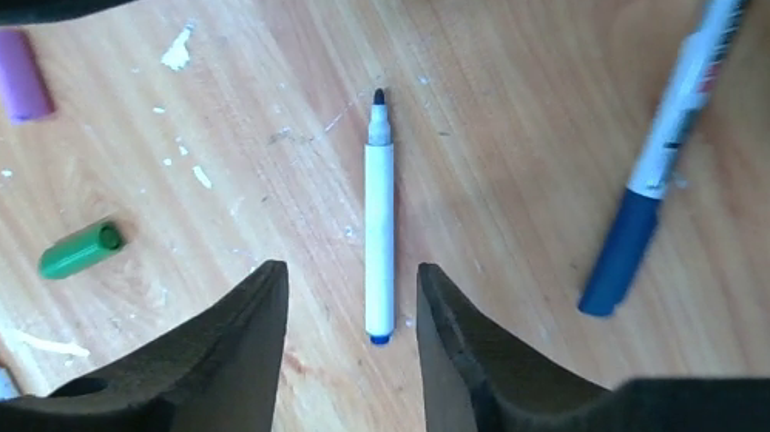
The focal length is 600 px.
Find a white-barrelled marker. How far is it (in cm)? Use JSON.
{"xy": [378, 151], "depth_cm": 18.6}
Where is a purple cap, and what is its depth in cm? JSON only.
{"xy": [8, 54], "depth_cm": 19.7}
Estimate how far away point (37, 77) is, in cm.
20.4
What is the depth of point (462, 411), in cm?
7.9
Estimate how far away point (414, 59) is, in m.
0.18
